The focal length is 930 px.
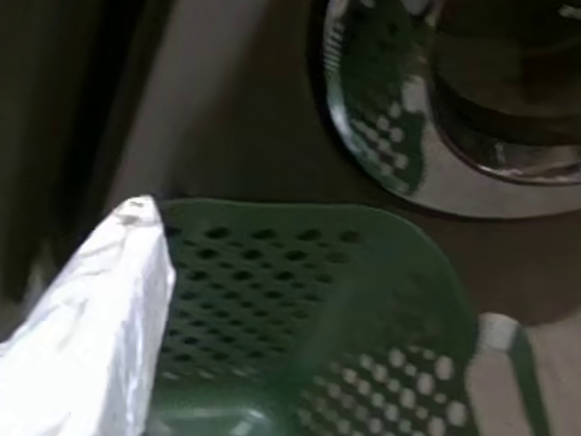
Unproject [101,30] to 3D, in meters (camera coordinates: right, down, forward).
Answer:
(-0.114, -0.112, 0.575)

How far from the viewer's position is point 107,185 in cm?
69.9

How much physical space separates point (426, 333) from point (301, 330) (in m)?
0.15

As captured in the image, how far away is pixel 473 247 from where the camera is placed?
866 millimetres

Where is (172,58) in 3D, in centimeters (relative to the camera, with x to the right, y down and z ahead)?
(-7.4, -9.8, 59.4)

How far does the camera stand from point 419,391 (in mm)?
766

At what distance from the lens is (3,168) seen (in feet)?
2.06

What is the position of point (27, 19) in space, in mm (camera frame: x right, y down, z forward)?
(-145, -109, 529)

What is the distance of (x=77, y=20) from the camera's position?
0.55 metres

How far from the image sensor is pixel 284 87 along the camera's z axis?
61.1cm

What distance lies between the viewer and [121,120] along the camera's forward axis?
2.132 feet

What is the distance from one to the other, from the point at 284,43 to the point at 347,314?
33.8 cm

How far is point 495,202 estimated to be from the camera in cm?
77.4

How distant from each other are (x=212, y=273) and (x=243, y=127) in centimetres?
16.6

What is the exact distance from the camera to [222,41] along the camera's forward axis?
0.58 meters
